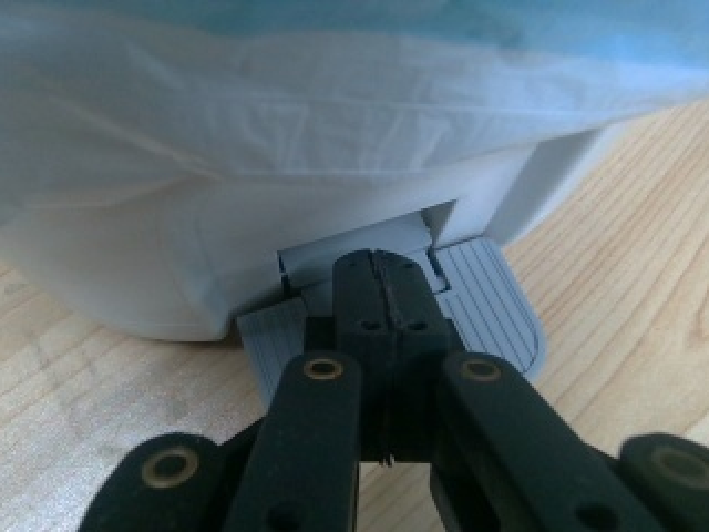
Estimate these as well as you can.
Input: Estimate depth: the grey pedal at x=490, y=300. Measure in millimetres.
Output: 111
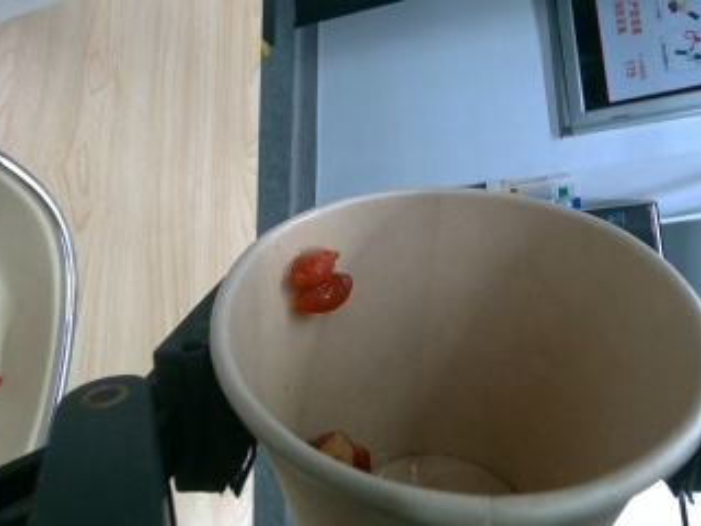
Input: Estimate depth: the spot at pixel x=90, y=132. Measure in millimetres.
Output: 343
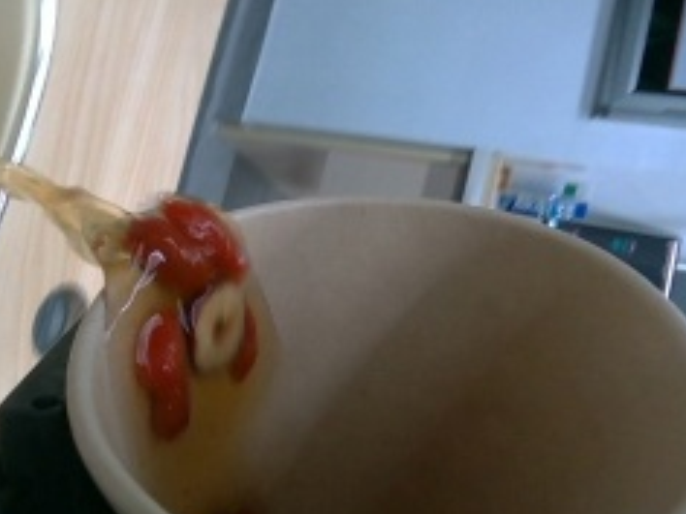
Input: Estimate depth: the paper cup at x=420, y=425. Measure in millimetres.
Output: 127
